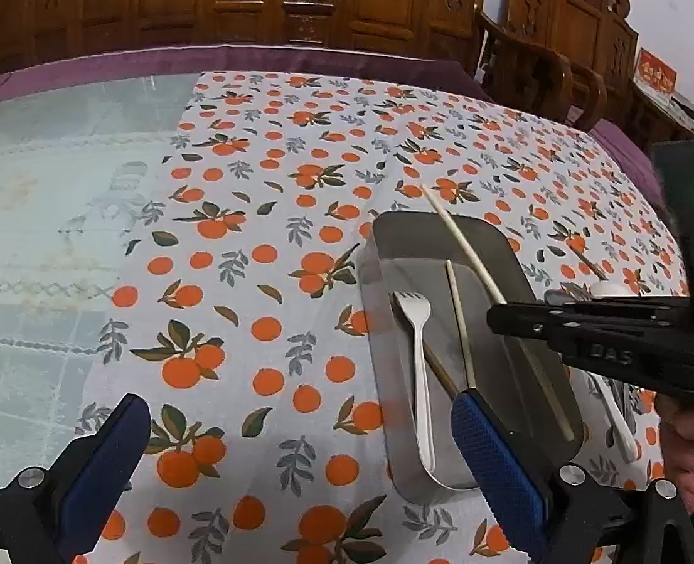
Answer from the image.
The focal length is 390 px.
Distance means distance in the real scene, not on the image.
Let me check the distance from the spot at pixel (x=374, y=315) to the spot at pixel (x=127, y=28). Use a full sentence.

The actual distance between the spot at pixel (x=374, y=315) and the spot at pixel (x=127, y=28) is close to 132.3 cm.

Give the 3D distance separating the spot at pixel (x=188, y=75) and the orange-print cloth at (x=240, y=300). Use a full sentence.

Taking depth into account, the spot at pixel (x=188, y=75) and the orange-print cloth at (x=240, y=300) are 49.1 cm apart.

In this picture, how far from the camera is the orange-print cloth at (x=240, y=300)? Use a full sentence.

From where the picture was taken, the orange-print cloth at (x=240, y=300) is about 28.7 cm away.

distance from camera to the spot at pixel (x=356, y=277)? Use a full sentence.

From where the picture was taken, the spot at pixel (x=356, y=277) is about 32.1 cm away.

